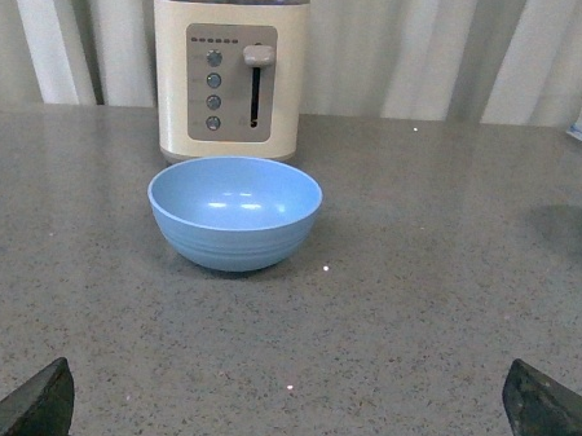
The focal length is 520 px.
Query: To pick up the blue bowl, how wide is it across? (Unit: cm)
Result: Around 11.7 cm across.
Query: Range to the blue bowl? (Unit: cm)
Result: It's 46.8 cm away.
